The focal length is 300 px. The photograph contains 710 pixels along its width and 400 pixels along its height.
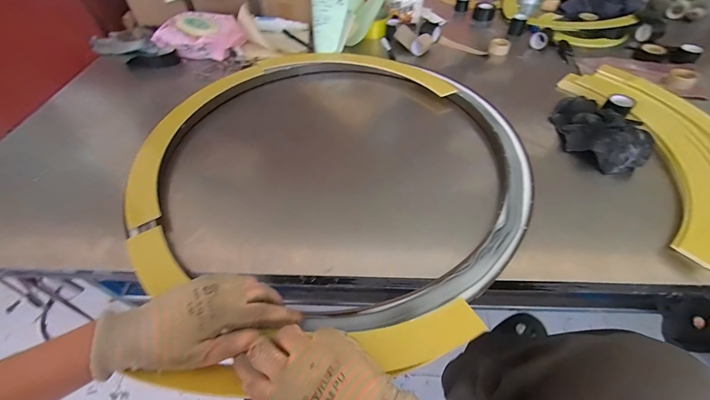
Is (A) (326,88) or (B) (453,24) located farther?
(B) (453,24)

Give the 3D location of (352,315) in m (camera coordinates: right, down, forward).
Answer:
(-0.002, 0.128, 0.334)

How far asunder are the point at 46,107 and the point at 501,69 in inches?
57.11

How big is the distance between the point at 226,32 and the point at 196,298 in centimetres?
68.8

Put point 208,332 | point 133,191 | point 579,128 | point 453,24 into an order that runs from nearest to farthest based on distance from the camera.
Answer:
point 208,332, point 579,128, point 133,191, point 453,24

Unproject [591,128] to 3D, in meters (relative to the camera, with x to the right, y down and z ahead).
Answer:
(0.387, -0.116, 0.494)

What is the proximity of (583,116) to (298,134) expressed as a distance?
1.864ft

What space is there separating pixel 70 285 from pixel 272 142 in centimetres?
102.9

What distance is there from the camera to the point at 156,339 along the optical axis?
11.00 inches

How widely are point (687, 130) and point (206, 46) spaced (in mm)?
966

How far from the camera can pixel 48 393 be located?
0.25 metres

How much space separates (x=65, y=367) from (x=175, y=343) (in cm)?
8.3

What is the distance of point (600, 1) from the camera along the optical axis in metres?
0.82

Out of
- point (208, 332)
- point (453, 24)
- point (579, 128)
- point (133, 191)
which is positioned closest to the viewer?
point (208, 332)

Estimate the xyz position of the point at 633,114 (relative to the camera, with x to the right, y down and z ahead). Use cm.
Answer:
(49.6, -15.2, 54.0)

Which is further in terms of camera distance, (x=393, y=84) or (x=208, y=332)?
(x=393, y=84)

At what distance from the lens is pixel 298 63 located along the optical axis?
710 millimetres

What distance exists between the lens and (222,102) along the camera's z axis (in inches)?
25.09

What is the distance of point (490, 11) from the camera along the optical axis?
0.87m

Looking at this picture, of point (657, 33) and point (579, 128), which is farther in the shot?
point (657, 33)

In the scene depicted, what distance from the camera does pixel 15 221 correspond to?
702mm

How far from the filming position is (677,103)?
54.5cm

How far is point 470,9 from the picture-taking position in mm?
907
